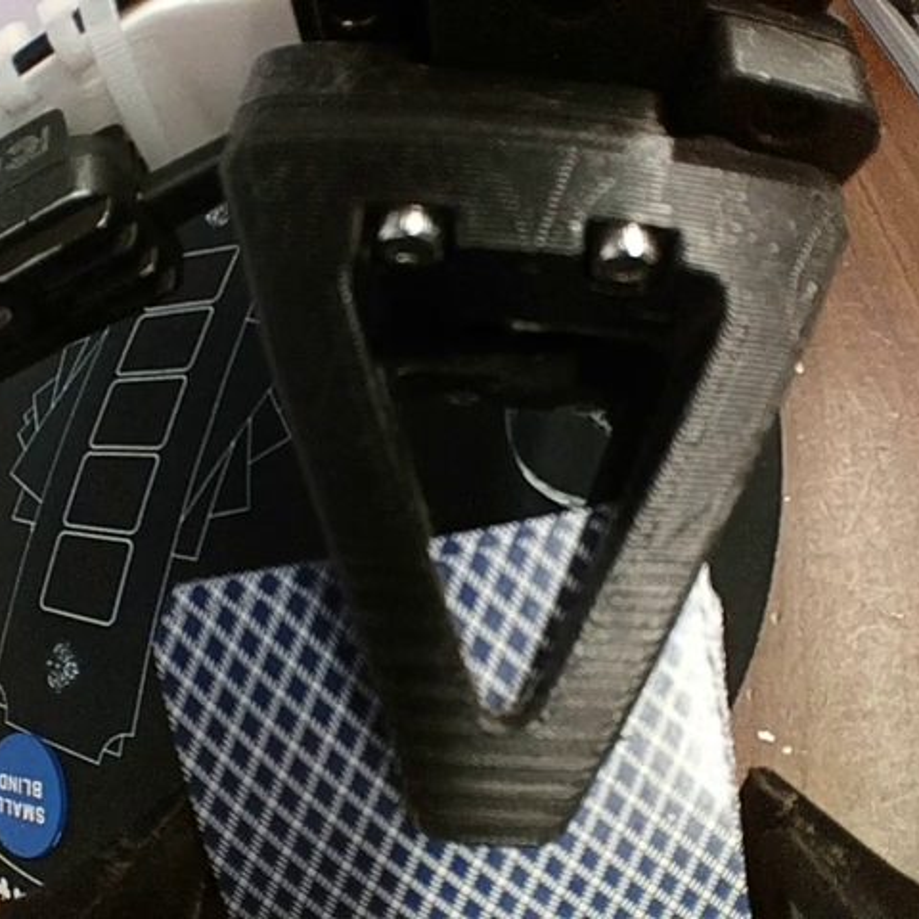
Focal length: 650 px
For alignment with the blue SMALL BLIND disc located at x=23, y=793, the direction of travel is left.
In the end effector frame, the vertical misalignment between the approach axis and the blue SMALL BLIND disc located at x=23, y=793 is 9 centimetres down.
The forward distance from the fingertips along the approach axis to the blue SMALL BLIND disc located at x=23, y=793 is 5 centimetres.
